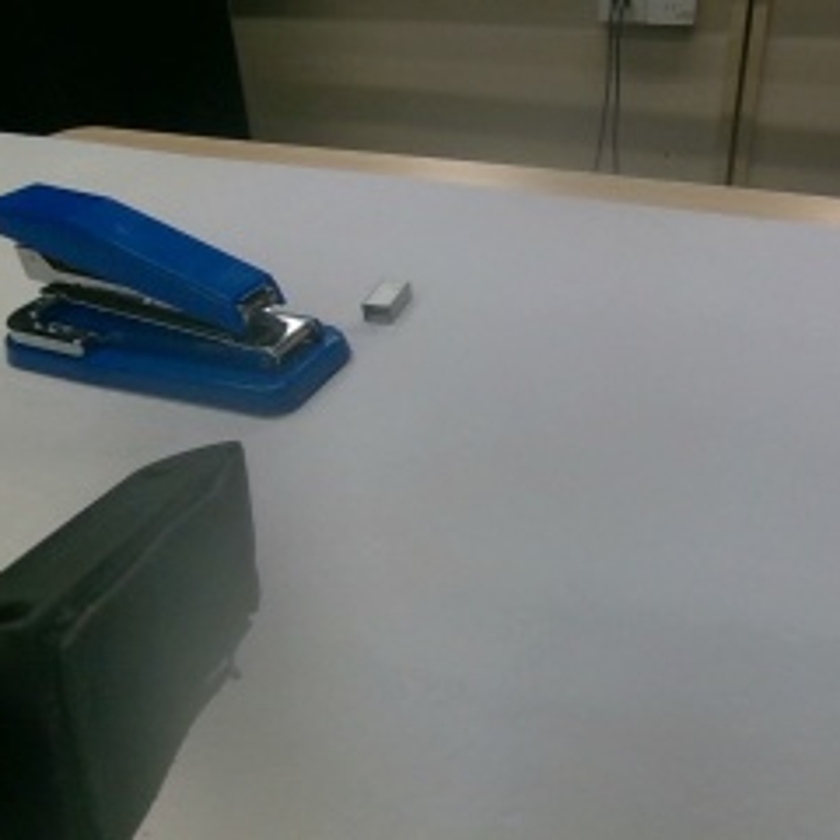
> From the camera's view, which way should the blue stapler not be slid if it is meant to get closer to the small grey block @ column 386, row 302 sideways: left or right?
left
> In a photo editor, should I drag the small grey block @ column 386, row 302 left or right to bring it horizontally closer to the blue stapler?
left
